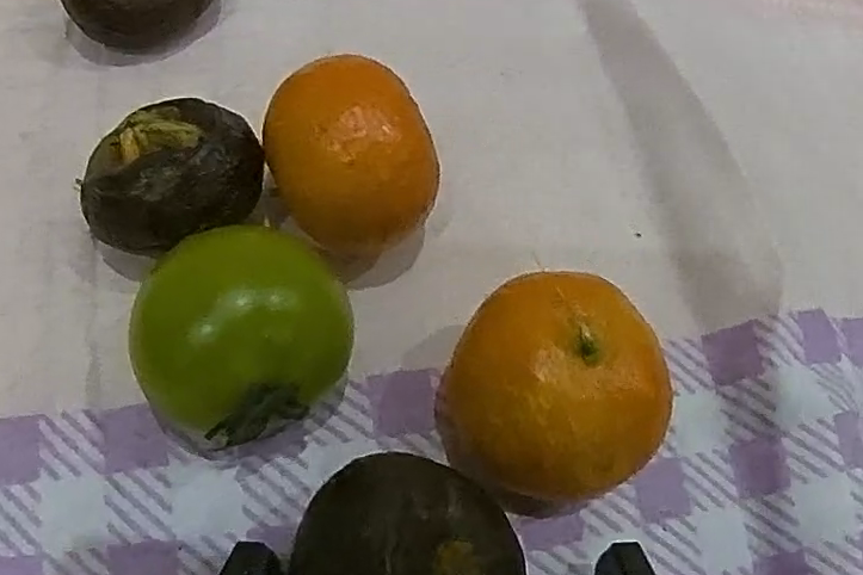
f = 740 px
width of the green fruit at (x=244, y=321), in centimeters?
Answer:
3.5
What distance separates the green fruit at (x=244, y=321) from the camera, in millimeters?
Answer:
105
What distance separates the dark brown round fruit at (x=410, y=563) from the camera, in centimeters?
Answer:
10.4
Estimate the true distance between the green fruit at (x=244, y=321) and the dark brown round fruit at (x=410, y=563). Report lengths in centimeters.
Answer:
4.3
